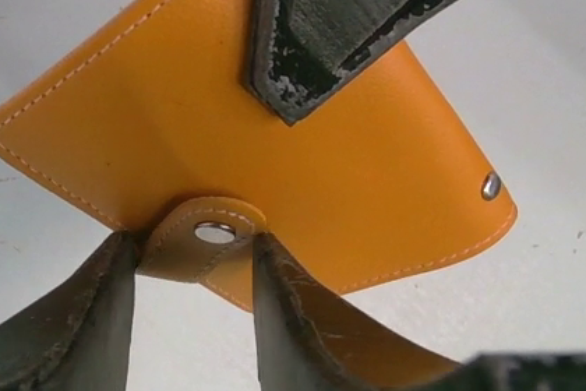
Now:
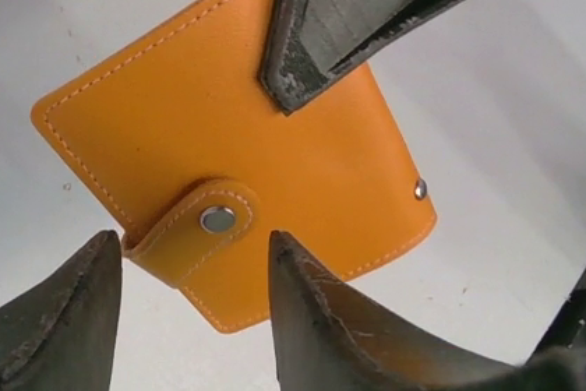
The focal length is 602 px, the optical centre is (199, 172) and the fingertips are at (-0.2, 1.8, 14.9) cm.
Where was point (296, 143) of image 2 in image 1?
[306, 152]
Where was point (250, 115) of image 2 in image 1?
[239, 124]
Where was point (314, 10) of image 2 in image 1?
out of view
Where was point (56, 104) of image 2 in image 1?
[2, 123]
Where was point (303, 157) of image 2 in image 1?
[318, 166]
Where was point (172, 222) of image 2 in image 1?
[165, 235]
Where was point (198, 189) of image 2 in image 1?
[182, 206]
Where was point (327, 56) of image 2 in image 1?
[334, 48]
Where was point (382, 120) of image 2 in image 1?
[434, 107]
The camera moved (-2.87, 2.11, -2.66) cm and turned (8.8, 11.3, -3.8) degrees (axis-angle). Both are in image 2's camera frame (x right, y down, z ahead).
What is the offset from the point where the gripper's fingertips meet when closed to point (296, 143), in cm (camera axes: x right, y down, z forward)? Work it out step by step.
Same point in image 1: (306, 152)
Lens distortion: small
Corrected for the turn = (306, 152) rotated by (-8.8, -11.3, 3.8) degrees = (184, 248)
Parallax in x = 184 - 296 = -112 px
Pixels from centre = 184 - 199 = -15 px
Depth = (focal length * move right - pixels from centre * move ahead) / parallax = (602 * (-2.87) - (-15) * (-2.66)) / (-112) = (-1727.74 - 39.9) / (-112) = -1767.64 / (-112) = 15.8 cm
Right of the camera = (x - centre x) * depth / focal length = (296 - 199) * 15.8 / 602 = 2.5 cm
Down from the camera = (y - centre y) * depth / focal length = (143 - 172) * 15.8 / 602 = -0.8 cm
Offset = (right, down, depth) - fingertips = (2.5, -0.8, 15.8) - (-0.2, 1.8, 14.9) = (2.7, -2.6, 0.9) cm
Would the fingertips close on that exact spot? no
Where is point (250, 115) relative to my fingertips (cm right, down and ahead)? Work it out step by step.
Same point in image 1: (239, 124)
Lens distortion: small
Corrected for the turn = (239, 124) rotated by (-8.8, -11.3, 3.8) degrees = (120, 216)
Parallax in x = 120 - 250 = -130 px
Pixels from centre = 120 - 199 = -79 px
Depth = (focal length * move right - pixels from centre * move ahead) / parallax = (602 * (-2.87) - (-79) * (-2.66)) / (-130) = (-1727.74 - 210.14) / (-130) = -1937.88 / (-130) = 14.9 cm
Right of the camera = (x - centre x) * depth / focal length = (250 - 199) * 14.9 / 602 = 1.3 cm
Down from the camera = (y - centre y) * depth / focal length = (115 - 172) * 14.9 / 602 = -1.4 cm
Offset = (right, down, depth) - fingertips = (1.3, -1.4, 14.9) - (-0.2, 1.8, 14.9) = (1.5, -3.2, 0.0) cm
Would the fingertips close on that exact spot? no
